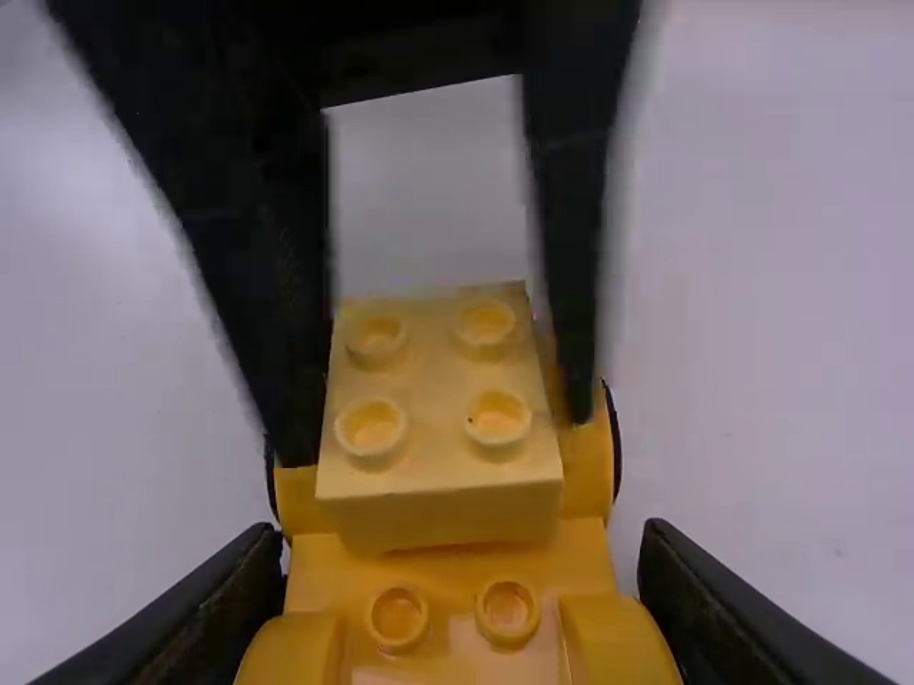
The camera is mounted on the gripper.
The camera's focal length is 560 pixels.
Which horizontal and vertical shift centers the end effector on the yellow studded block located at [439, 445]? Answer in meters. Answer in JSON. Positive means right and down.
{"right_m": -0.003, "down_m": -0.027}
